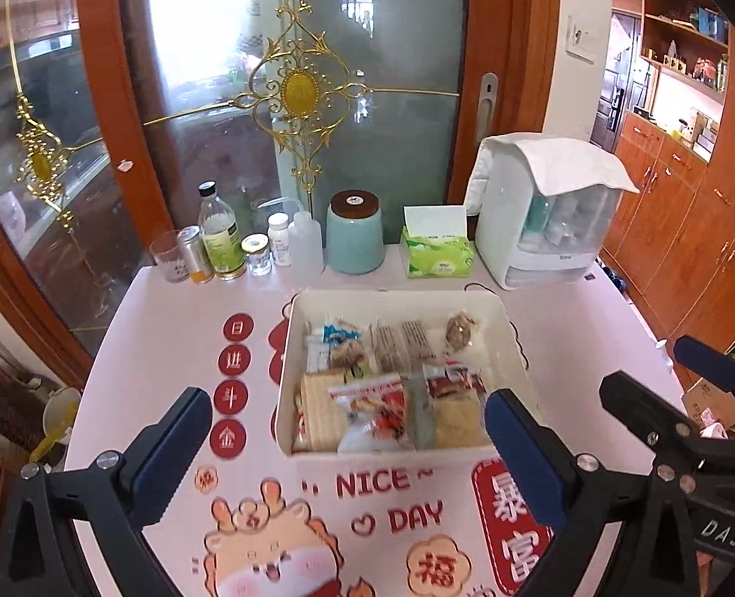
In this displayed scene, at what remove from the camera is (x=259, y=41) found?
1.269ft

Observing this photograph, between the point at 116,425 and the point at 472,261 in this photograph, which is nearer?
the point at 116,425

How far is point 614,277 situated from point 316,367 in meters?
2.124

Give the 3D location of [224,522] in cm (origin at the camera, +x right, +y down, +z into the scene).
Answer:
(-17.3, 28.2, 30.8)

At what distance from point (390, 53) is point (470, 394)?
0.541m

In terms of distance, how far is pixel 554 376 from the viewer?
0.475 metres

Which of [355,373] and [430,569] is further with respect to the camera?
[355,373]

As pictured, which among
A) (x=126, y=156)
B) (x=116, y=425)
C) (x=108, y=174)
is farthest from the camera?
(x=108, y=174)

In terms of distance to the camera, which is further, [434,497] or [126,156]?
[126,156]

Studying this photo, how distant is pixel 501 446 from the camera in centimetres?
9.5

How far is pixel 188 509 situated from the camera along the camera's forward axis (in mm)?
312

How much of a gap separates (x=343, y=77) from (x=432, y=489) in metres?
0.635

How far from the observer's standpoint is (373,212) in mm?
550

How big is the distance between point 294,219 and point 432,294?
26.4 centimetres

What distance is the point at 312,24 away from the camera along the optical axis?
384mm

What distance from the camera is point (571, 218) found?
0.505 meters

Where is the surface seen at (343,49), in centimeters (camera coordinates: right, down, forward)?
(-3.2, -41.2, 42.5)

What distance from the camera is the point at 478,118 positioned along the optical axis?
536 mm

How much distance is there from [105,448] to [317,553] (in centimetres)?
35.6

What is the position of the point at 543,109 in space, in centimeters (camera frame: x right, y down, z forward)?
(35.5, -37.1, 50.0)

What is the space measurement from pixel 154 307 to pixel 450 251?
585mm

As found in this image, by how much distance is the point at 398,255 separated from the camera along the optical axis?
669 millimetres

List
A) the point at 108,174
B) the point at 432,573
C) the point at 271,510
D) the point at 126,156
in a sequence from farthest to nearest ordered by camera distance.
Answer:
the point at 108,174 → the point at 126,156 → the point at 271,510 → the point at 432,573
